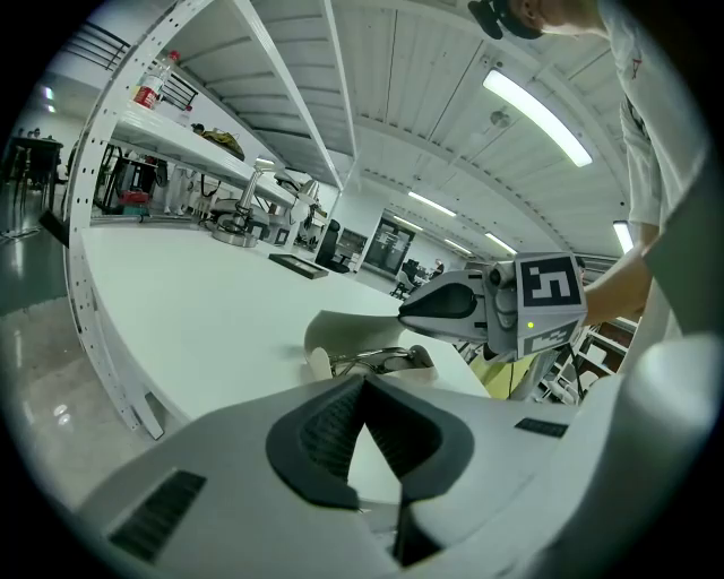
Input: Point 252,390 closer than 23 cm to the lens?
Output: yep
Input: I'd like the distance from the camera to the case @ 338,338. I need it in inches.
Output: 7 in
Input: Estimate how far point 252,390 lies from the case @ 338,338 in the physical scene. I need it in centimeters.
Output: 10 cm
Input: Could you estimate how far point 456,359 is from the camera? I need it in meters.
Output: 0.31 m
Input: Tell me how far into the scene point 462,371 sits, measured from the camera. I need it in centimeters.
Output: 27 cm
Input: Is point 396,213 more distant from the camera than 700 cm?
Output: nope
